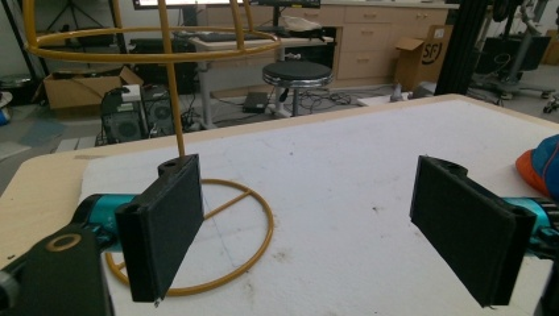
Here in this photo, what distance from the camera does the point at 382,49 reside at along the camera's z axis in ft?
10.00

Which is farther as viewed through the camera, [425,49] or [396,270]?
[425,49]

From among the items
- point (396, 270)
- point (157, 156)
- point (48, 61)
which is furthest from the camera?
point (48, 61)

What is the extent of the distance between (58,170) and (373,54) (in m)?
3.14

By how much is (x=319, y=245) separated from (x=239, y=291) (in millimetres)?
87

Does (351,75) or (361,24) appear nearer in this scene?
(361,24)

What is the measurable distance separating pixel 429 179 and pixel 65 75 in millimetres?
2801

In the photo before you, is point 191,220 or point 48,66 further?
point 48,66

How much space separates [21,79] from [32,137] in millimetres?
874

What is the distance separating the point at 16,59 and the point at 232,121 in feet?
6.52

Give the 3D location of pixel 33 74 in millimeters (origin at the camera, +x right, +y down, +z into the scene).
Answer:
(-2106, -717, 2430)

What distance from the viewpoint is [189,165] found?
90 millimetres

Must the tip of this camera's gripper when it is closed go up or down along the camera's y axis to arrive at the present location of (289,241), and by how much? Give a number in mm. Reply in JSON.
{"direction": "down", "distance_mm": 74}

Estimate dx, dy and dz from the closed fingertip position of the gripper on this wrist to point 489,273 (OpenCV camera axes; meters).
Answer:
(0.039, 0.019, -0.048)

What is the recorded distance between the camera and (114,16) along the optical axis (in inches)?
95.81

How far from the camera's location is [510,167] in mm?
415

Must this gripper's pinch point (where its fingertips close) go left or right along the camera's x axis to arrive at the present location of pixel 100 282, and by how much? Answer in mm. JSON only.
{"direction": "left", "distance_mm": 41}

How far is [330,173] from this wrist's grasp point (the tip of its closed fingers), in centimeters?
28.1

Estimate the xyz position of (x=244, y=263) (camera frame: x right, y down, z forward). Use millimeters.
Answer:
(-31, 94, 253)

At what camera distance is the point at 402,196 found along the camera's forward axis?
0.35m

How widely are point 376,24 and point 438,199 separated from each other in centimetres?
325.6

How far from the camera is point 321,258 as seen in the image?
0.855 feet

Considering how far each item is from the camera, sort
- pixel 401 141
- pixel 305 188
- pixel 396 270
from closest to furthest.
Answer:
1. pixel 396 270
2. pixel 305 188
3. pixel 401 141

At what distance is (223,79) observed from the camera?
200.5 centimetres

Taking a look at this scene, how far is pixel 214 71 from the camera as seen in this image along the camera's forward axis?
1930 mm

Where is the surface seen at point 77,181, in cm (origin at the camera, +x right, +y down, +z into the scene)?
(-27.8, 3.2, 39.0)

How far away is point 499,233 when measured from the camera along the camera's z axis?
0.204 ft
